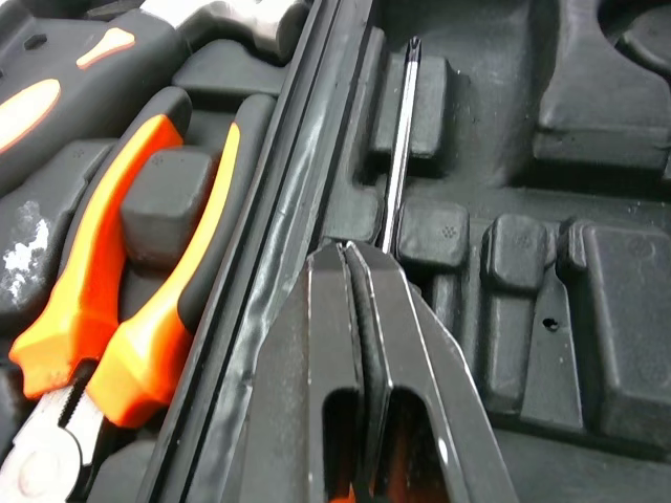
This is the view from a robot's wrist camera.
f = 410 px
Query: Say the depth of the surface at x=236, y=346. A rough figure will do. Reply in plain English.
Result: The distance from the camera to the surface at x=236, y=346 is 10 centimetres.
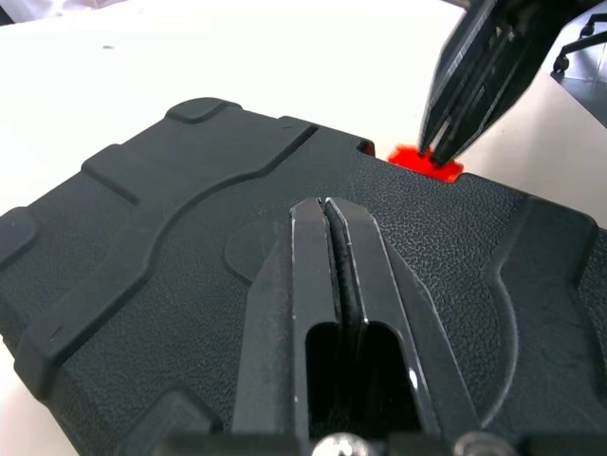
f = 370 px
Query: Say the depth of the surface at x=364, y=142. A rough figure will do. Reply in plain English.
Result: The distance from the camera to the surface at x=364, y=142 is 15 centimetres.
